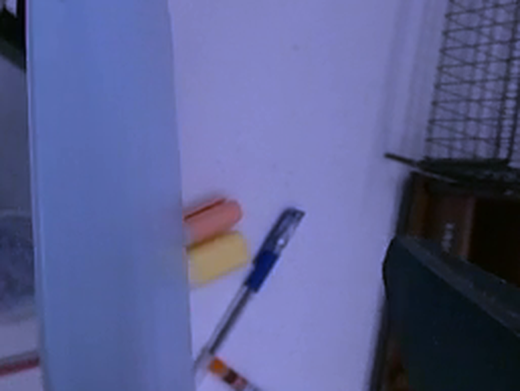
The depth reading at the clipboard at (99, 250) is 112 mm.
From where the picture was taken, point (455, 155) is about 643 mm away.
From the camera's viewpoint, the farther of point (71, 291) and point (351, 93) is point (351, 93).
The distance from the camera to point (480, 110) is 658 mm.
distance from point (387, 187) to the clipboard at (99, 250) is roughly 512 mm
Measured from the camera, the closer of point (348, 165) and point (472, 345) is point (472, 345).
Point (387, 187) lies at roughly 610 mm from the camera.
